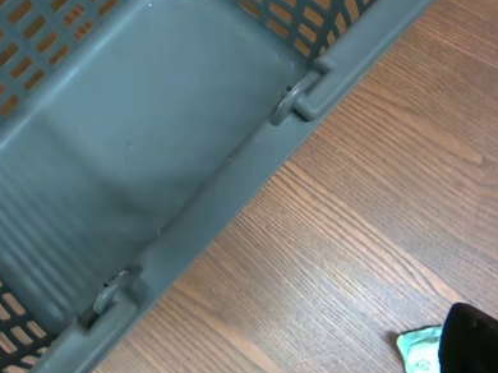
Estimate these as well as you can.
[request] From the tips of the fingers, how far forward along the approach axis is the grey basket at pixel [54, 104]? Measure in centimeters.
[reply] 37.0
[request] Does the grey basket at pixel [54, 104] appear on the left or right relative to the tool tip?
[reply] left
